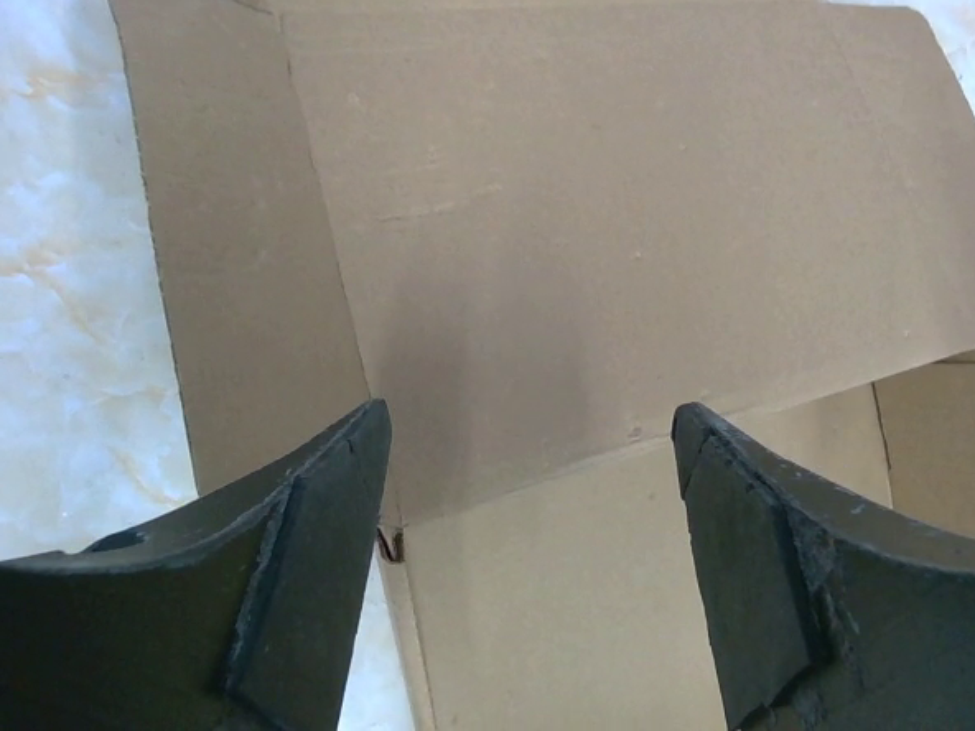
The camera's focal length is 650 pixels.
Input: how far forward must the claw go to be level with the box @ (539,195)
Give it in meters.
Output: About 0.105 m.
